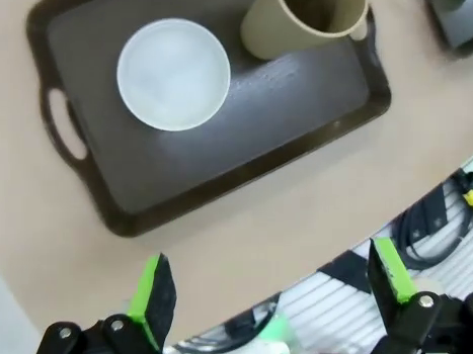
How much is the width of the white bowl at (173, 70)? Roughly is fine. Say it as you would aloud.
Twelve centimetres
